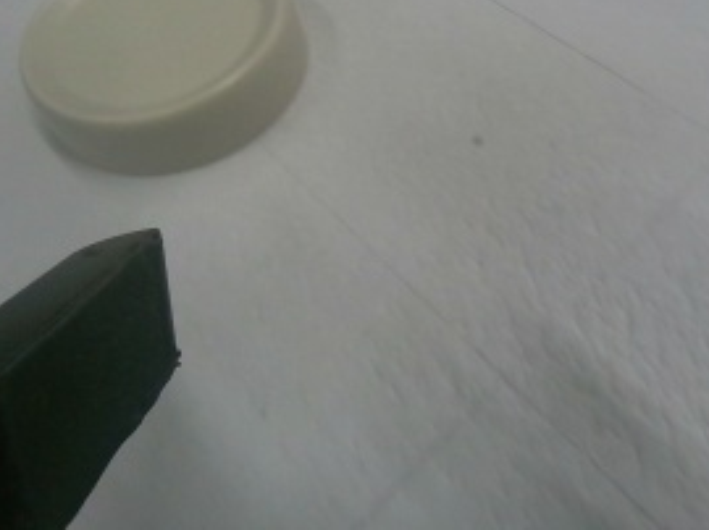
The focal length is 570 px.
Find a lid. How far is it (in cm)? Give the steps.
Pixel: (164, 51)
Edge pixels: (38, 104), (292, 9)
Apparent size = √((292 − 38)² + (104 − 9)²) = 271 px
True size ≈ 7.6 cm
Distance = focal length × true size / apparent size = 570 × 7.6 / 271 = 16.0 cm
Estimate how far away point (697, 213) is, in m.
0.15
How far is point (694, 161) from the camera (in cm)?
15.8
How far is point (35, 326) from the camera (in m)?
0.06
